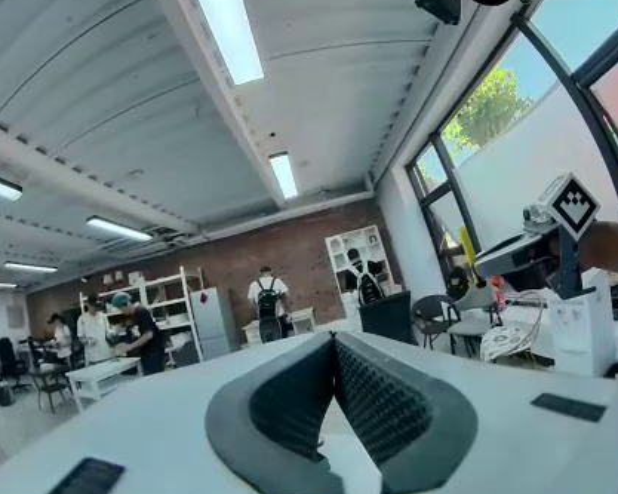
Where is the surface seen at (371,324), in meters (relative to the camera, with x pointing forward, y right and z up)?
(2.204, 0.627, -0.808)

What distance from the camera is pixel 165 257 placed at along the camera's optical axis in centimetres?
529.9

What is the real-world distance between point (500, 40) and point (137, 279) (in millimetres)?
7278

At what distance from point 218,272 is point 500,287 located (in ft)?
17.885

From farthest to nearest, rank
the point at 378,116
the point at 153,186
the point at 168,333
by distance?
the point at 168,333 > the point at 153,186 > the point at 378,116

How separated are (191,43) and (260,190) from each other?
128.53 inches

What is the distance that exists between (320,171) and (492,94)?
3.080 meters

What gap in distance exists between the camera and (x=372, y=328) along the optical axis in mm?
2215

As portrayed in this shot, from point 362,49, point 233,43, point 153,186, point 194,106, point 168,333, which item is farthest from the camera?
point 168,333

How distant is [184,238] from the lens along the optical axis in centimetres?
496.3

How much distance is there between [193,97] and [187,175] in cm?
155.0

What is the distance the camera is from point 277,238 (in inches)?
203.97

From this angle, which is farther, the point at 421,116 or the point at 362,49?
the point at 421,116

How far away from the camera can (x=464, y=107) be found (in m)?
2.060

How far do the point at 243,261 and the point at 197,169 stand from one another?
8.546 ft

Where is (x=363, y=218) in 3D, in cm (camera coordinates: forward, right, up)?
(509.6, 128.9, 65.8)

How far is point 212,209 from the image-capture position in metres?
4.676

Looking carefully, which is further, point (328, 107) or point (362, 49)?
point (328, 107)

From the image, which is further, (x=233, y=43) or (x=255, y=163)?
(x=255, y=163)

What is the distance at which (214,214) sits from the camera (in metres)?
4.947

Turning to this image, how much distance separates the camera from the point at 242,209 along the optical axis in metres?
5.125

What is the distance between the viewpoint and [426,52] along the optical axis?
65.43 inches

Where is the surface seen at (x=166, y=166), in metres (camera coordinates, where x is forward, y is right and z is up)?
(2.738, -1.997, 1.058)
